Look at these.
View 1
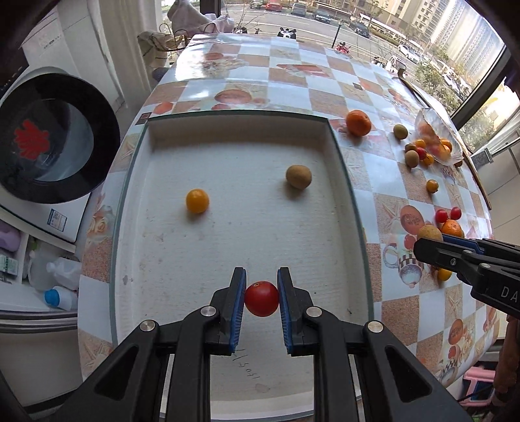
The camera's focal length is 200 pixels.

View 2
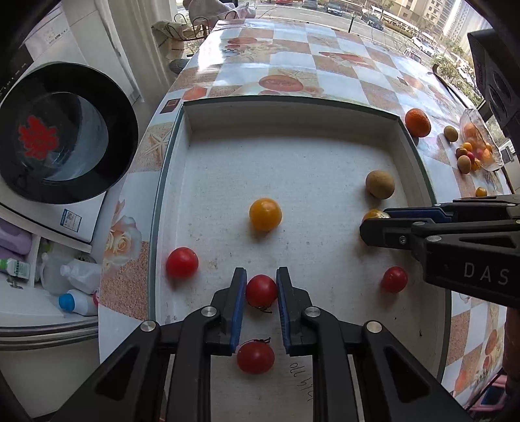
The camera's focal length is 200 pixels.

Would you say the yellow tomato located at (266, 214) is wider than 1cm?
yes
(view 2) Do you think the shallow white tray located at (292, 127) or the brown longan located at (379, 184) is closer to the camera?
brown longan
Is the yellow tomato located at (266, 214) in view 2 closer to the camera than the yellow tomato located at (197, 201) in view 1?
yes
